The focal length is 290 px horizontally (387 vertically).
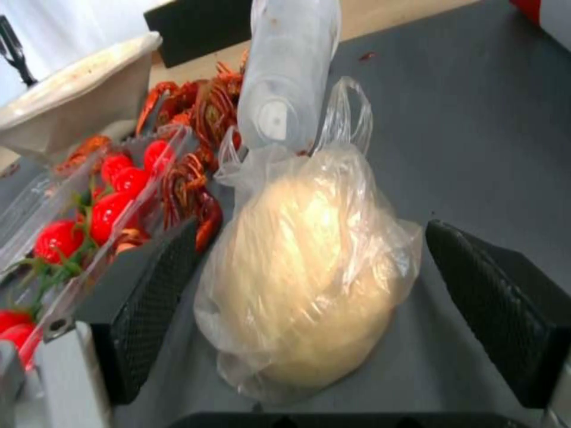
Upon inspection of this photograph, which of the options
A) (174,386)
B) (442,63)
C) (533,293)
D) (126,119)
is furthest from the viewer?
(126,119)

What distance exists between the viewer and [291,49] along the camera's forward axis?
22.1 cm

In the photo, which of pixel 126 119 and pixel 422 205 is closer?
pixel 422 205

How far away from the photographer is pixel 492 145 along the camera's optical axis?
17.2cm

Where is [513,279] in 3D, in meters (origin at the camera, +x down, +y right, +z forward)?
(0.014, 0.067, 0.084)

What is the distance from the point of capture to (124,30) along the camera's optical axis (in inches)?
24.52

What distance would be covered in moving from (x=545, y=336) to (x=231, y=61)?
18.94 inches

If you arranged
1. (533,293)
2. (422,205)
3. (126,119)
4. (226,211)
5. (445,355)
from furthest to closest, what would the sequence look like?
1. (126,119)
2. (226,211)
3. (422,205)
4. (445,355)
5. (533,293)

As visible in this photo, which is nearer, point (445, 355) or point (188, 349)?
point (445, 355)

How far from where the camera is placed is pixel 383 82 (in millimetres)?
267

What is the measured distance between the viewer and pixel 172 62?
0.559 meters

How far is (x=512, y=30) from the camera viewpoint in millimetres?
257

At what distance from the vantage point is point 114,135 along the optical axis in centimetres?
33.8

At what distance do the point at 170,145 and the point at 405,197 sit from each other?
0.179 m

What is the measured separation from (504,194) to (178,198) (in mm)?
194

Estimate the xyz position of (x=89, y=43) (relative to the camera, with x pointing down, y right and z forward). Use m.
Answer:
(-0.306, -0.470, 0.677)

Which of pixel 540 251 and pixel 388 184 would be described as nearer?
pixel 540 251

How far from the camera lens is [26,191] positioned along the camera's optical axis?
0.373m

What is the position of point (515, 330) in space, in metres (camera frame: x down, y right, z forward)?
(0.025, 0.065, 0.081)

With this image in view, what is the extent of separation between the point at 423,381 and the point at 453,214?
73 mm

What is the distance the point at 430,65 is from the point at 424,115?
73 millimetres

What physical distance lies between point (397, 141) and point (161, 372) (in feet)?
0.597

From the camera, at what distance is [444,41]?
0.932ft
